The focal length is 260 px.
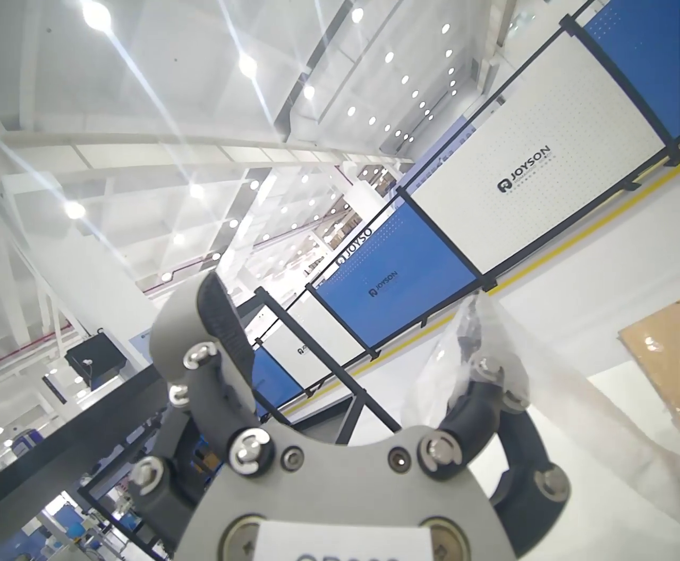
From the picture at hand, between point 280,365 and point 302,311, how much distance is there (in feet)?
3.697

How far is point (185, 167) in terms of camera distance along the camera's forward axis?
414.0 cm

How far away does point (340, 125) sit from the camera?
492.7 centimetres

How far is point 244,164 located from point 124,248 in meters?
2.505

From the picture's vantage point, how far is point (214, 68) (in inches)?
146.58

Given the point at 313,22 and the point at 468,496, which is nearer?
the point at 468,496

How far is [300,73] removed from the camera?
4271 mm

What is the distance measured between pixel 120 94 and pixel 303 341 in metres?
4.818

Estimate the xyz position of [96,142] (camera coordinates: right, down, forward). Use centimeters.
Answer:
(-359.4, -199.8, 338.0)

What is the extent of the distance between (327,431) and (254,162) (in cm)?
489.7

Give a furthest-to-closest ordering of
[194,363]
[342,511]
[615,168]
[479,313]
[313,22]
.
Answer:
1. [313,22]
2. [615,168]
3. [479,313]
4. [194,363]
5. [342,511]

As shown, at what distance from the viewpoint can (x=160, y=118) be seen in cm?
384.4

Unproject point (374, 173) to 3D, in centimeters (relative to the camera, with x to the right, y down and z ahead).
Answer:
(56.6, -207.3, 489.8)

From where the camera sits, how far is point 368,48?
4168mm

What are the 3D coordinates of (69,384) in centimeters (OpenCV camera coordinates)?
(-350.0, 131.4, 294.9)

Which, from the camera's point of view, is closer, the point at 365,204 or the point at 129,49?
the point at 129,49

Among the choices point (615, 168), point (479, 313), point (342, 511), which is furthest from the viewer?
point (615, 168)

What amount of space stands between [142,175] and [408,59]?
4.846 metres

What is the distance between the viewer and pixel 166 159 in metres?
3.986

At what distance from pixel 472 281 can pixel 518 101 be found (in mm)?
1410

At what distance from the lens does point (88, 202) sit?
3539 mm

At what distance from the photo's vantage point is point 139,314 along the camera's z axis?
3.290m

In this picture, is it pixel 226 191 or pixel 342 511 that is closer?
pixel 342 511
